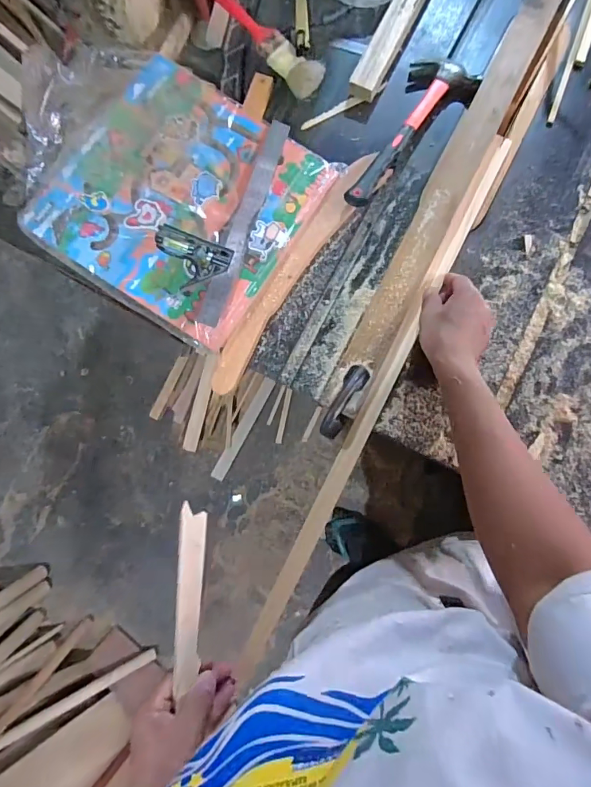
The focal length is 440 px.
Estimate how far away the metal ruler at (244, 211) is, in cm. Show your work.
Opposite edges: (280, 122), (206, 325)
Real size parallel to the image plane: about 28.4 cm
Apparent size = sqrt((280 - 206)^2 + (325 - 122)^2) = 216 px
Depth = focal length * real size / apparent size = 440 * 28.4 / 216 = 57.9 cm
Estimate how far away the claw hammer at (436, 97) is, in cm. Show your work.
Opposite edges: (438, 60), (363, 206)
Real size parallel to the image plane: about 22.8 cm
Apparent size = sqrt((438 - 363)^2 + (206 - 60)^2) = 164 px
Depth = focal length * real size / apparent size = 440 * 22.8 / 164 = 61.2 cm
